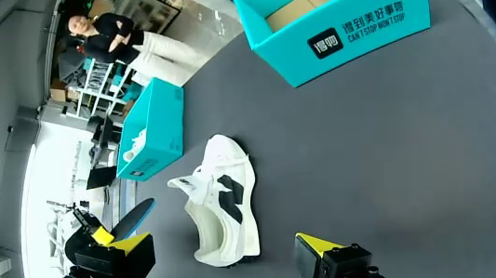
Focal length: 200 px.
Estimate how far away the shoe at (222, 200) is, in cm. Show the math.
True size ≈ 13.5 cm
Edges: (188, 213), (251, 190)
Apparent size = √((251 - 188)² + (213 - 190)²) = 67 px
Depth = focal length · true size / apparent size = 200 · 13.5 / 67 = 40.3 cm
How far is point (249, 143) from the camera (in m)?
0.437
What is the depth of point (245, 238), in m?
0.354
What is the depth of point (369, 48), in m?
0.237
